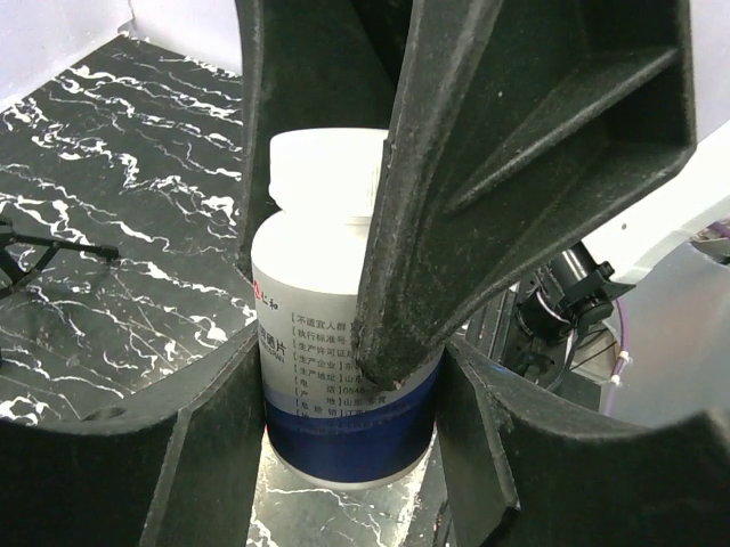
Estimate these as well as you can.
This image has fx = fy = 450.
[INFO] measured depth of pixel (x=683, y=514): 40 mm.
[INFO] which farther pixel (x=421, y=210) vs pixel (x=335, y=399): Pixel (x=335, y=399).
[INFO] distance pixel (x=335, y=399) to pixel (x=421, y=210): 51 mm.
